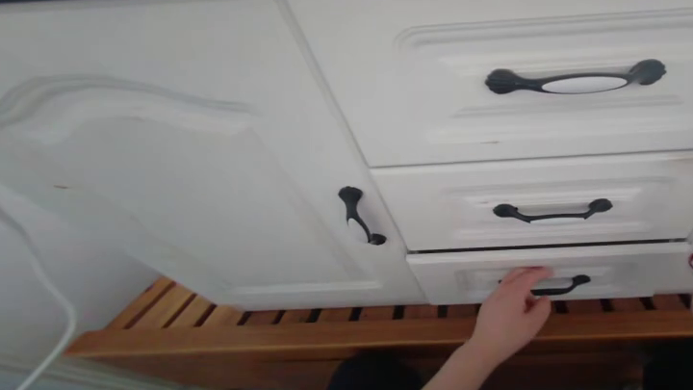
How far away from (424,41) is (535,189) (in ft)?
0.75

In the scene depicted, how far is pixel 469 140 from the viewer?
0.833ft

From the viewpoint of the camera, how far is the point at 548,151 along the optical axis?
0.24 meters

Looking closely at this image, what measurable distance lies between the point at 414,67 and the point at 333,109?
9.1 cm

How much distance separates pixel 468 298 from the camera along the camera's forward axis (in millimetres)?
524

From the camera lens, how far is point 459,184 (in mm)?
316

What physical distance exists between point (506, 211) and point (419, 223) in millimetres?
118

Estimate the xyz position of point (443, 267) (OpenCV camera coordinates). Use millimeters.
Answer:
(143, 147, 464)

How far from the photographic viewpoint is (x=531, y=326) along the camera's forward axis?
13.06 inches

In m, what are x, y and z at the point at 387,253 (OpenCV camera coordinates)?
(0.063, 0.115, 0.483)

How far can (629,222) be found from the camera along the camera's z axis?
0.29 meters

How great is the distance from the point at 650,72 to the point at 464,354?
420 millimetres

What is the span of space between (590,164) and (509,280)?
0.23m

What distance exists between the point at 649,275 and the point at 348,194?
478 mm

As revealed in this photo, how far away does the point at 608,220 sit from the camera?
0.968 feet

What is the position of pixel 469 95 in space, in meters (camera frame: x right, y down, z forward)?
(0.090, -0.104, 0.213)

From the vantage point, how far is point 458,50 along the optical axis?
0.19 metres

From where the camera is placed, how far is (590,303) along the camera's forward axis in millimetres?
515
